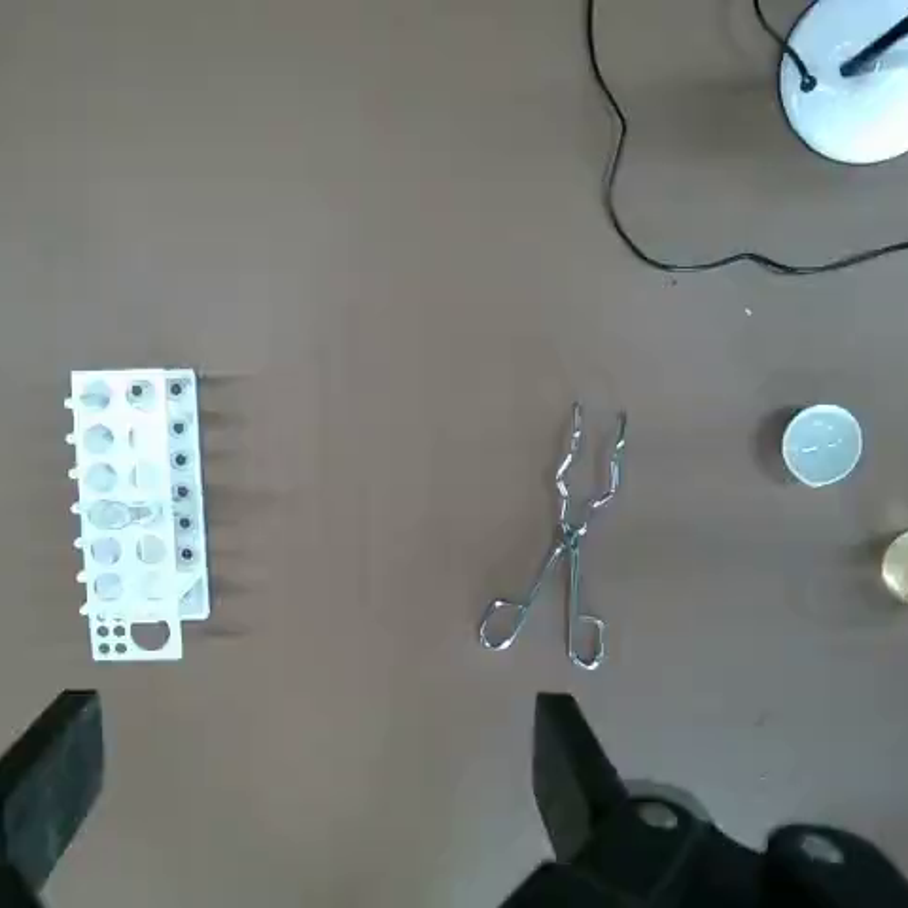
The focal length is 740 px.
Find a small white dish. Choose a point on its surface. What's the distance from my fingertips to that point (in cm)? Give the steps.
Where the fingertips would meet: pixel (323, 702), depth ≈ 15.6 cm
Small white dish: pixel (823, 436), depth ≈ 60.3 cm
Forward = object depth - fingertip depth = 60.3 - 15.6 = 44.7 cm
Right of the fingertips ≈ 39.0 cm
Down from the fingertips ≈ -7.4 cm
Total distance = √(forward² + right² + down²) = √(44.7² + 39.0² + (-7.4)²) = 59.8 cm
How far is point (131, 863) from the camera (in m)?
0.690
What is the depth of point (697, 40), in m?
0.585
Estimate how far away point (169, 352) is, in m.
0.627
